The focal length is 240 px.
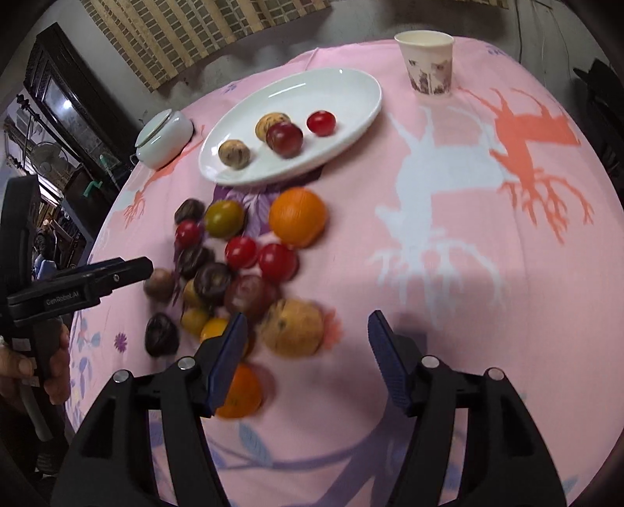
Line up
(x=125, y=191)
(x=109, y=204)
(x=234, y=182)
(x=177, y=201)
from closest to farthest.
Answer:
(x=234, y=182)
(x=177, y=201)
(x=125, y=191)
(x=109, y=204)

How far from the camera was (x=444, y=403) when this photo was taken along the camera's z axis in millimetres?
53

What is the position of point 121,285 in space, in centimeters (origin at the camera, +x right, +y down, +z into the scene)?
(-14.3, 2.3, 14.0)

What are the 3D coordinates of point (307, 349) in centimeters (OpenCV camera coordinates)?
(-0.1, 5.9, 14.3)

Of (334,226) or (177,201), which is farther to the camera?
(177,201)

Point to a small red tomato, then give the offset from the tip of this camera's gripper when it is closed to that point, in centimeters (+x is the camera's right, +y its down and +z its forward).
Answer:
[321, 122], offset (1.2, -18.0, 10.2)

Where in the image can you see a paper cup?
(427, 62)

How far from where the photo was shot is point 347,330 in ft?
0.522

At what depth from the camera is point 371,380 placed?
0.454ft

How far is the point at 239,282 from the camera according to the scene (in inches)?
6.70

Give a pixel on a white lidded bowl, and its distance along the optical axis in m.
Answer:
(164, 139), 0.365 m

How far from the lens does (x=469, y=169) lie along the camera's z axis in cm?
16.8

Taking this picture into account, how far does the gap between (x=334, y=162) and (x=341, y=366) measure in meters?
0.191

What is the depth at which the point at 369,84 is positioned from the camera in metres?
0.243

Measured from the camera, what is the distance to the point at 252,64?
2.523 ft

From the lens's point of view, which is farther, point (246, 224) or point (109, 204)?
point (109, 204)

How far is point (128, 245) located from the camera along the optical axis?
32.9 cm

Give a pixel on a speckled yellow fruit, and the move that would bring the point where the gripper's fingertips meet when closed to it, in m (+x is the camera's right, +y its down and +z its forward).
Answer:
(293,328), offset (-0.011, 0.008, 0.013)

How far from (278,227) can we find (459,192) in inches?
5.93

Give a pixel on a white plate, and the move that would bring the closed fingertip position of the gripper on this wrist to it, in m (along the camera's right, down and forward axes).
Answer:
[351, 117], offset (0.050, -0.202, 0.123)

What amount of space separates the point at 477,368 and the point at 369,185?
0.173 m

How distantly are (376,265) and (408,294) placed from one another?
33 millimetres
